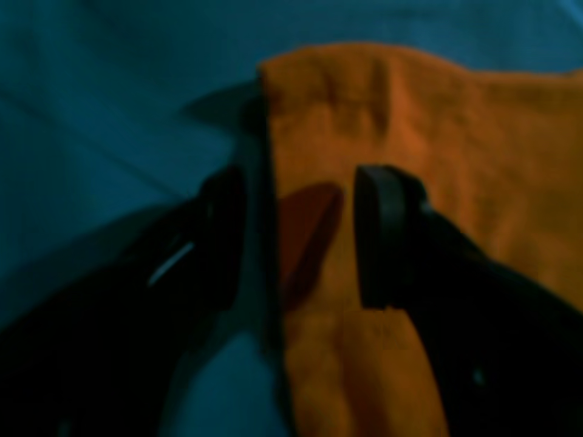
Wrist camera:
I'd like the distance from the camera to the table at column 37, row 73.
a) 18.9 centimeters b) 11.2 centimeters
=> b)
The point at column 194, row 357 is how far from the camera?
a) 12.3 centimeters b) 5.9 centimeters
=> a)
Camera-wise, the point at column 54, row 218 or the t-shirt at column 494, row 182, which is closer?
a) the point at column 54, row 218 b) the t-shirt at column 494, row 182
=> a)
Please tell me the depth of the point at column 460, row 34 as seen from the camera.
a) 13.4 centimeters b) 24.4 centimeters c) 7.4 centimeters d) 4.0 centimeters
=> a)
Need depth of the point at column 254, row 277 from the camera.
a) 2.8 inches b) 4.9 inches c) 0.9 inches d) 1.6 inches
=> b)
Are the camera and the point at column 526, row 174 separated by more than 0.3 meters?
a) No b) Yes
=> a)
